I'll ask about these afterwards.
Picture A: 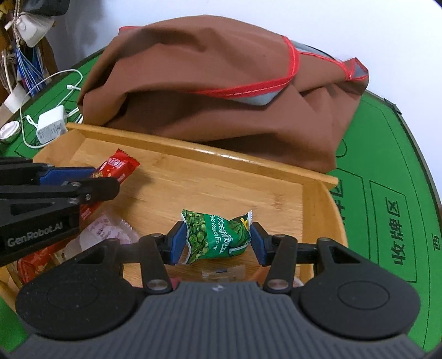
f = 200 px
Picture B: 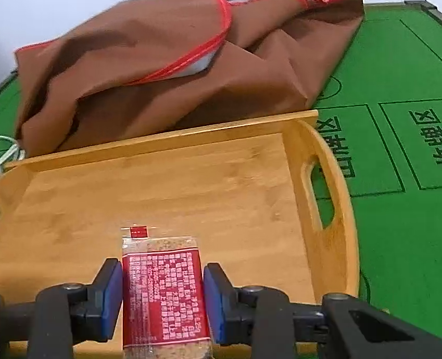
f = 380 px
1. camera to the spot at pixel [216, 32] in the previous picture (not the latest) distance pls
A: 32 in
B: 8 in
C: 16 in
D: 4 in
B
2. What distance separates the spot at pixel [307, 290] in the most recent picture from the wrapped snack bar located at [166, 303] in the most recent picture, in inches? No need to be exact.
6 in
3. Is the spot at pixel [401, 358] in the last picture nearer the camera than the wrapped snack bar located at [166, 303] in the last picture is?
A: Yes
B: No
A
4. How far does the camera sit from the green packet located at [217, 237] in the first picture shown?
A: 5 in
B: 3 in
A
